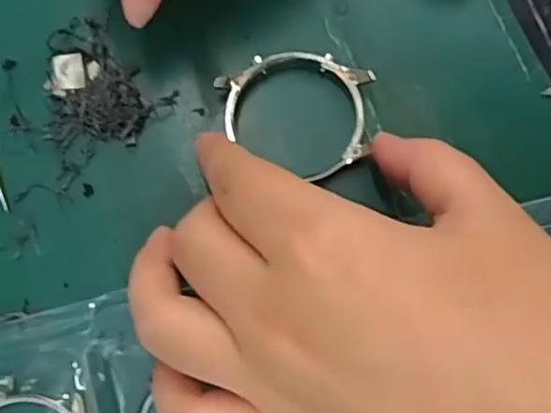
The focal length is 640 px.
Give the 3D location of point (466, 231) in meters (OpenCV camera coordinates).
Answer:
(0.047, 0.006, 0.160)

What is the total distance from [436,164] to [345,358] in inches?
2.75

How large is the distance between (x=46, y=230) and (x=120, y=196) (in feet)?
0.094

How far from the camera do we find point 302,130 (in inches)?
8.95

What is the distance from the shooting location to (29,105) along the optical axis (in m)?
0.227

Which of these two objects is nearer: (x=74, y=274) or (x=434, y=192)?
(x=434, y=192)

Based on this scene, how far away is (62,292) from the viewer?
8.41 inches

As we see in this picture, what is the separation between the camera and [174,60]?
0.232 m

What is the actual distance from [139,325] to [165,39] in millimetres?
113

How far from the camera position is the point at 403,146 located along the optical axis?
0.199 meters

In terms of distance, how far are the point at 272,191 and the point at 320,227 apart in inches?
0.82

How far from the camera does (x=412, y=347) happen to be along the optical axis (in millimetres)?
140

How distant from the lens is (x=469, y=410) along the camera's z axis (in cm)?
13.7

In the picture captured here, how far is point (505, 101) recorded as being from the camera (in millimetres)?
228

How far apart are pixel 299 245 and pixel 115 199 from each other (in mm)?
97

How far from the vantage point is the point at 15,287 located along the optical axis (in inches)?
8.44

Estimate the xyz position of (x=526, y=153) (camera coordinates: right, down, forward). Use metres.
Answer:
(0.086, -0.018, 0.225)

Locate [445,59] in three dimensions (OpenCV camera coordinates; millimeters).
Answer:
(60, -52, 231)

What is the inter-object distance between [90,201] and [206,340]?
8.3cm
